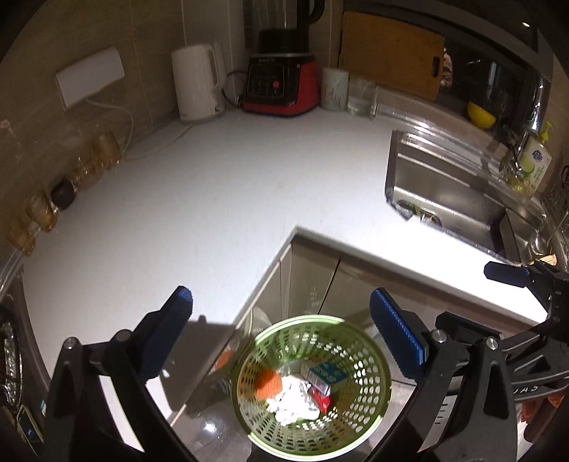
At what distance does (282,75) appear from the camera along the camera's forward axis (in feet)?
1.541

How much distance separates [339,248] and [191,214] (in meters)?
0.219

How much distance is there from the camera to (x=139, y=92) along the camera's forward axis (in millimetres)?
457

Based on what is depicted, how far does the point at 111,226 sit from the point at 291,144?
0.392 m

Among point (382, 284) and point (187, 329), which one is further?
point (382, 284)

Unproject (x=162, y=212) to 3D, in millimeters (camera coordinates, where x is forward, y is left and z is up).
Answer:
(313, 190, 29)

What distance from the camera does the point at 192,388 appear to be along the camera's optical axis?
0.516ft

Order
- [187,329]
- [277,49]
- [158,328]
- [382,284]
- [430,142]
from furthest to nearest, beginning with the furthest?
[430,142] → [277,49] → [382,284] → [187,329] → [158,328]

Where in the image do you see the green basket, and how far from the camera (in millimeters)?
[313, 384], 419 millimeters

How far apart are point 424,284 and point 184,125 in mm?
716

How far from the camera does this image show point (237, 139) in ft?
1.536

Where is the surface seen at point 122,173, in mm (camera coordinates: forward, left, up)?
(408, 378, 135)

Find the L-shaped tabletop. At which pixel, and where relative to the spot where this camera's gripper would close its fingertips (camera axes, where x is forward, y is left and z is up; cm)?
(221, 199), offset (19.8, 9.3, 8.3)

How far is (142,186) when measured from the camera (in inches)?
14.42

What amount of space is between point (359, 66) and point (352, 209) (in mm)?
674

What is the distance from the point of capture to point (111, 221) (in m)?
0.305

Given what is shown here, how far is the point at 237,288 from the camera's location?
0.231 m

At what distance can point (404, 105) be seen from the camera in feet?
1.787

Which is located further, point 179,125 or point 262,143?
point 179,125
